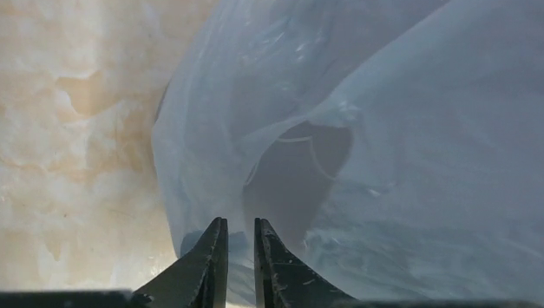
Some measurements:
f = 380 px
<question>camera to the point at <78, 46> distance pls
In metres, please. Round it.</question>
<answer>0.24 metres</answer>
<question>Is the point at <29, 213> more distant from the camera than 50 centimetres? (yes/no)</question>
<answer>no</answer>
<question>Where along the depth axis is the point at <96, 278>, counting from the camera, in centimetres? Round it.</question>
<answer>24 centimetres</answer>
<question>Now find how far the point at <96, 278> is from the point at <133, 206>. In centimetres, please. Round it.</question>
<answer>5 centimetres</answer>
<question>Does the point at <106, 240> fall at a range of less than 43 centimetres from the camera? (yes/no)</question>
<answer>yes</answer>
